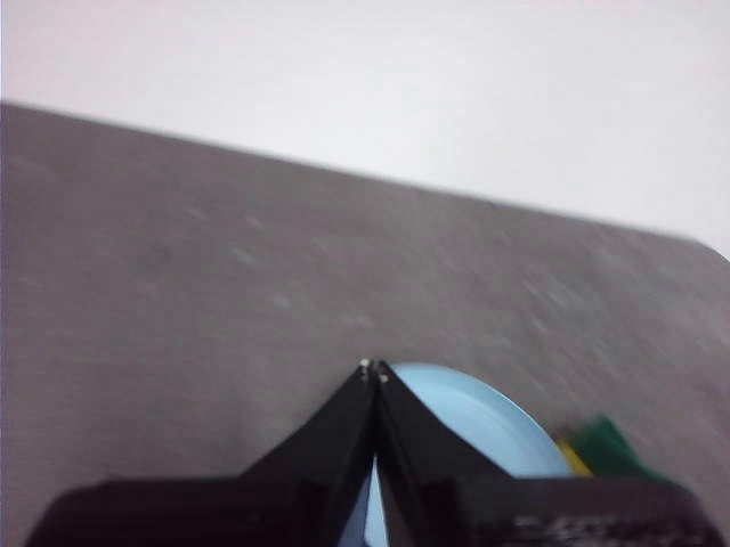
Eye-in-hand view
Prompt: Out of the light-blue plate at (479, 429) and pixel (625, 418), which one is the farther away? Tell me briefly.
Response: Of the light-blue plate at (479, 429) and pixel (625, 418), the camera is farther from pixel (625, 418).

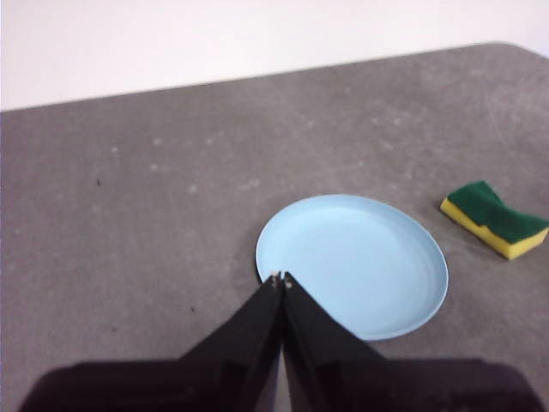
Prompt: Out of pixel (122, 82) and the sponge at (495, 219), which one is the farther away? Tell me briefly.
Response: Of pixel (122, 82) and the sponge at (495, 219), the camera is farther from pixel (122, 82).

